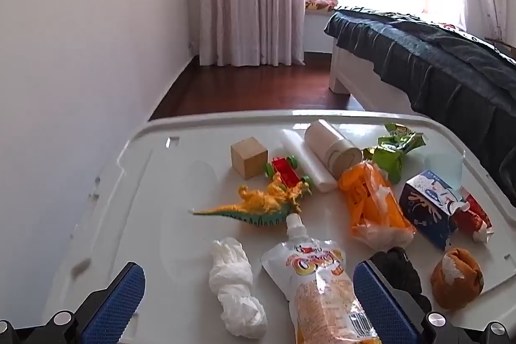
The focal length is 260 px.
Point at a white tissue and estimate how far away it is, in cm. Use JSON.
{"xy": [230, 280], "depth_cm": 19.7}
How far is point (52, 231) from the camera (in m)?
0.463
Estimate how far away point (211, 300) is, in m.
0.213
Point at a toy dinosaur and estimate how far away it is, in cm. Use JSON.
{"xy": [260, 208], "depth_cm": 25.5}
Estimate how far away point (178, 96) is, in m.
1.450
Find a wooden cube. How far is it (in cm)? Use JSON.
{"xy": [248, 155], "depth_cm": 31.3}
